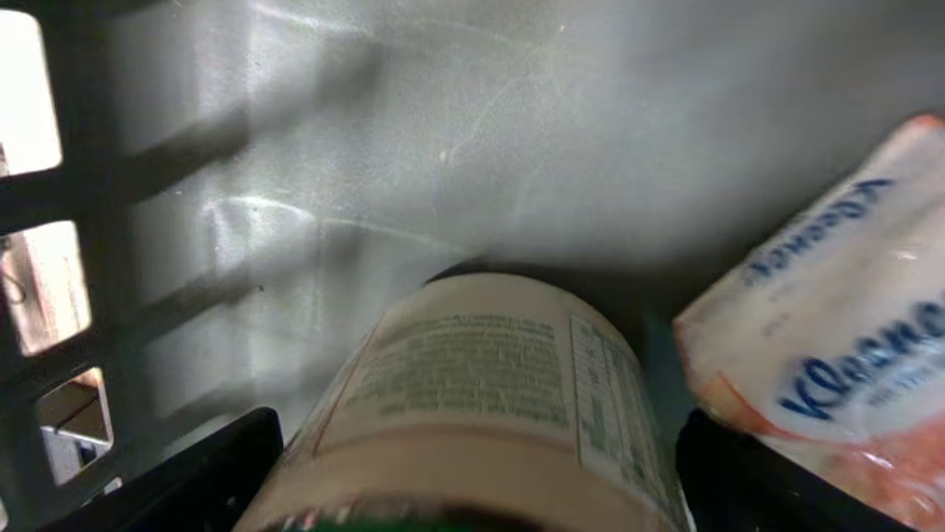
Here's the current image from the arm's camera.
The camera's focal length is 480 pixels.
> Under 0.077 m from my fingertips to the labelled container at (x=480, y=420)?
Yes
